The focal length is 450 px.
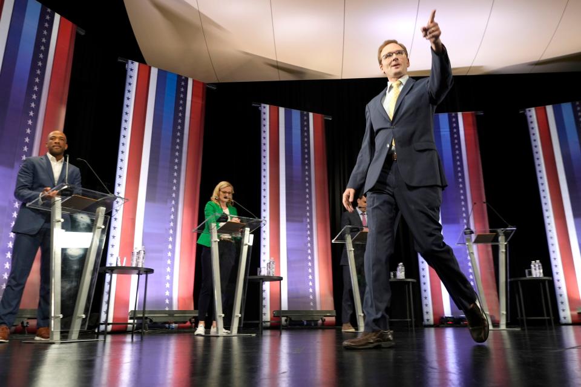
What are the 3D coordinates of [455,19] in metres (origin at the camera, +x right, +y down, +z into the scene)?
(1.91, -2.02, 5.18)

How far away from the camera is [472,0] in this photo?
500cm

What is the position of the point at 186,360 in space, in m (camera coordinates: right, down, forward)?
(-0.33, 0.52, 1.40)

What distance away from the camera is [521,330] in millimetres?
3787

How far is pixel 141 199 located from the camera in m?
4.76

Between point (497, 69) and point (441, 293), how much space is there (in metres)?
3.04

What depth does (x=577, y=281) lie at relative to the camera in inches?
213

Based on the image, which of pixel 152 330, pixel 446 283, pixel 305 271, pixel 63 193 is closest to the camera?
pixel 446 283

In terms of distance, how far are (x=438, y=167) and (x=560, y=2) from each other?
14.4 ft

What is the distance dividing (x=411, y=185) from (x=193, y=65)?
428cm

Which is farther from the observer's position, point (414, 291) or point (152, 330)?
point (414, 291)

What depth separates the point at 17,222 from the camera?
2891 mm

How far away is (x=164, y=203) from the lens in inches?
194

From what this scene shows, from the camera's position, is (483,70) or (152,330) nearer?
(152,330)

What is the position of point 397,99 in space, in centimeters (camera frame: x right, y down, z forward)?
(50, -44, 207)

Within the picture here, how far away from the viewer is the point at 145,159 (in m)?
4.91

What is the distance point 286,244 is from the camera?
5.54 m

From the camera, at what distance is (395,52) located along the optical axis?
2135 mm

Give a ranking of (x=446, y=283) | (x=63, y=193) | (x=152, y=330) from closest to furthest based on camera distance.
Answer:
1. (x=446, y=283)
2. (x=63, y=193)
3. (x=152, y=330)

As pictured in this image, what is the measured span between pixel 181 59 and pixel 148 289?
2.74 meters

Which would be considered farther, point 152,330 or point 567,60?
point 567,60

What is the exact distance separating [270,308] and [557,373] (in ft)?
14.5

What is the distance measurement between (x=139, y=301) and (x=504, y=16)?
5116 mm
